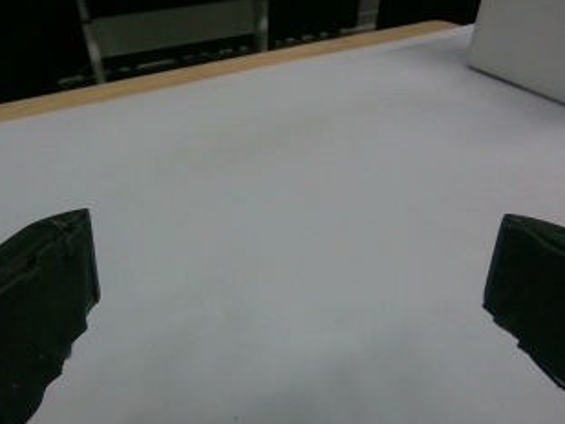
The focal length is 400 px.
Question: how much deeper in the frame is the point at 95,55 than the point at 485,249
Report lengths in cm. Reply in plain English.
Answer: Roughly 124.9 centimetres farther from the camera.

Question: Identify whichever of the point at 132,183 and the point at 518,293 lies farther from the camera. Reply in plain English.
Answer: The point at 132,183 is further away.

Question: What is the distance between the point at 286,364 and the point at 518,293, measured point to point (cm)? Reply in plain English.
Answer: Straight line: 11.4 centimetres.

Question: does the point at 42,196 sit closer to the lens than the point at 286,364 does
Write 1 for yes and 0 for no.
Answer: 0

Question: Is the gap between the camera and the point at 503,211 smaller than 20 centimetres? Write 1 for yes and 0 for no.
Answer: 0

